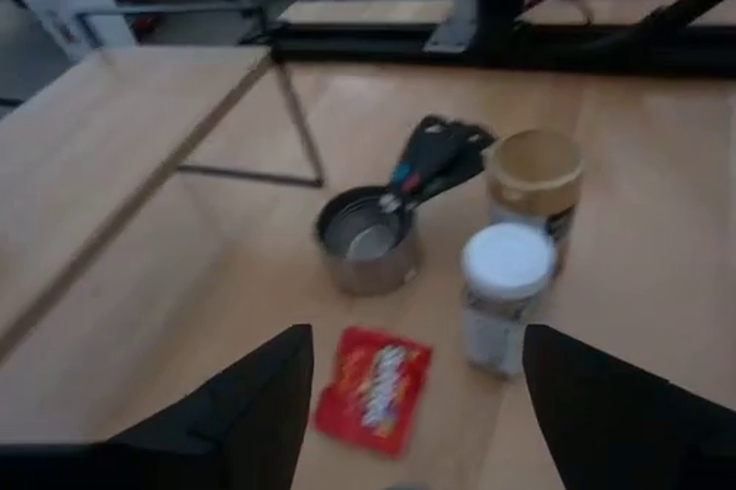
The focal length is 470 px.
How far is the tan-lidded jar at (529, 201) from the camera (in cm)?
27.9
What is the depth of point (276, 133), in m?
0.565
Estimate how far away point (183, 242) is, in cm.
47.2
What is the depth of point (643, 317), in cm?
33.5
